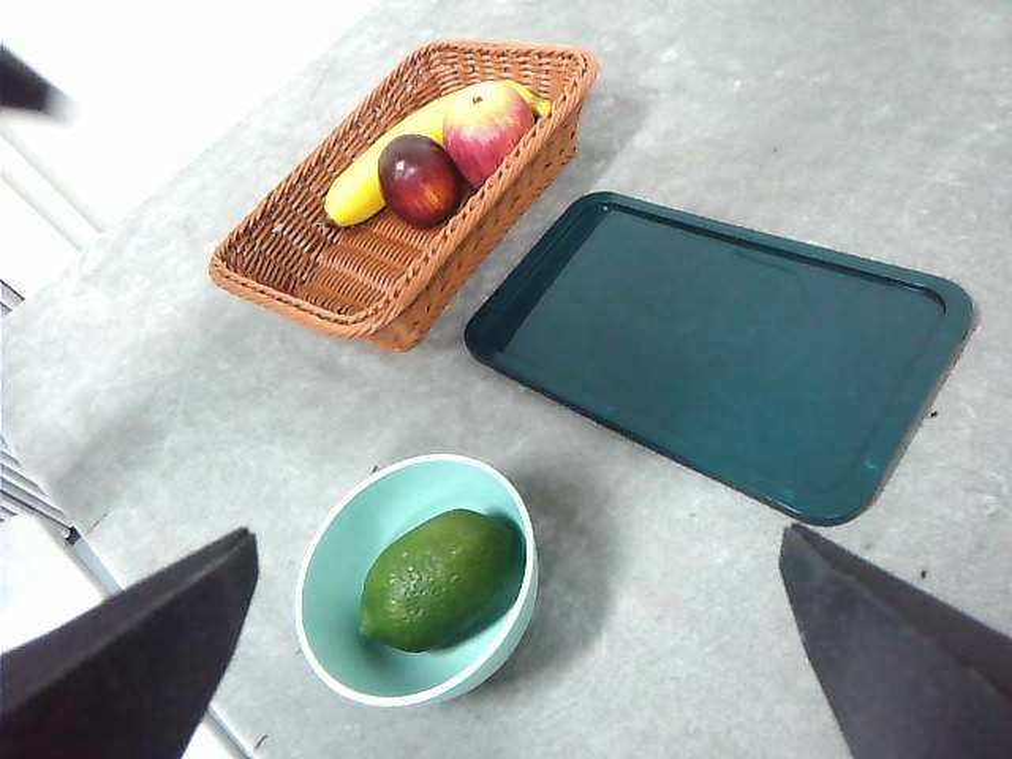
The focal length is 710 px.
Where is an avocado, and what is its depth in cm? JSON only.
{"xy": [445, 577], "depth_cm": 33.7}
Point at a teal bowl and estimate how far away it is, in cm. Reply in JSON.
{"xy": [340, 666], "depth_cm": 32.7}
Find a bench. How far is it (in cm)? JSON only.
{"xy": [743, 95], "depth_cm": 55.2}
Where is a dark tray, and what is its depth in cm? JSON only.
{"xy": [736, 339], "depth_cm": 41.7}
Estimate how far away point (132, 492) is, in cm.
50.3
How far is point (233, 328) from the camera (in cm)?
57.9
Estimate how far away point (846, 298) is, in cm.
41.0
